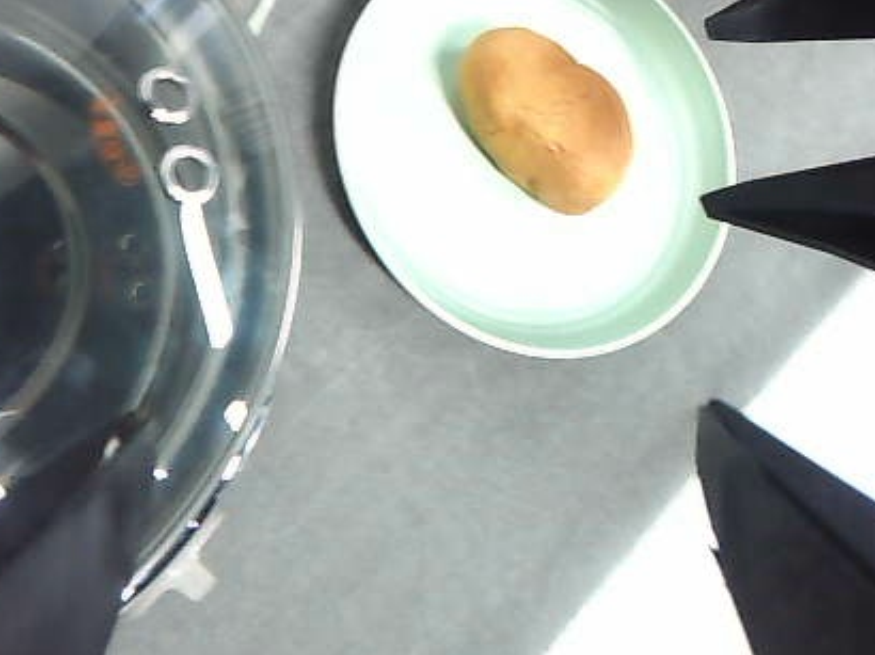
1. Is it a mistake to try to cover the plate at (x=532, y=280) with a cloth cut exactly to the outline of the potato? Return JSON.
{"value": "yes"}
2. If a list named the potato as the bulky one and the plate at (x=532, y=280) as the compact one, would the list contain an error? Return JSON.
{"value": "yes"}
